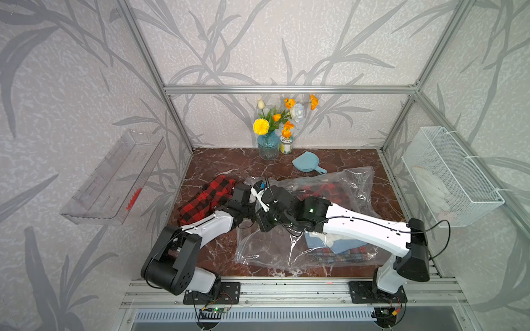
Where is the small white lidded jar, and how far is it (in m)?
(286, 147), 1.177 m
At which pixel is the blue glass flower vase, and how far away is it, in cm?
(269, 150), 111.4 cm
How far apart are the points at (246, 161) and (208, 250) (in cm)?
51.0
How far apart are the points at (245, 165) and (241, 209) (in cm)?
47.5
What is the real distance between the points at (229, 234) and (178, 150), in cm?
58.3
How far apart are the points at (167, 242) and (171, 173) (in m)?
0.716
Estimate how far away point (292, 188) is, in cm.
102.6
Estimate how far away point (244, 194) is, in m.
0.715
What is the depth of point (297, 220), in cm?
52.0
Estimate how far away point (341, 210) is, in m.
0.491
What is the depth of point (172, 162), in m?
1.087
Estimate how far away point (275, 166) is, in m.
1.159
